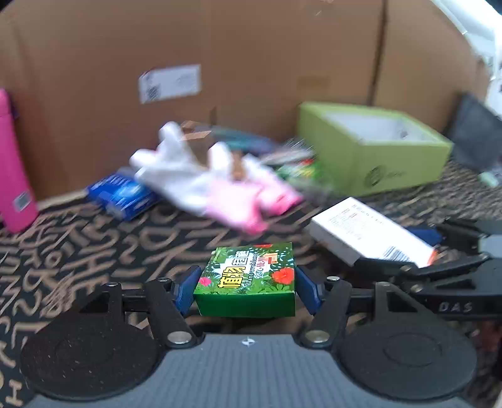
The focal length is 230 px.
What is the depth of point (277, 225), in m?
0.242
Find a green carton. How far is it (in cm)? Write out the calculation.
Position in the image: (250, 281)
Edges: (198, 281), (294, 279)
Apparent span = √((294 - 198)² + (281 - 279)²) = 96 px
Physical span ≈ 5.4 cm
Distance from the camera = focal length · physical span / apparent span = 230 · 5.4 / 96 = 12.9 cm
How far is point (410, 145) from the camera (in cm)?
26.4
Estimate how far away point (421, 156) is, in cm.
28.6
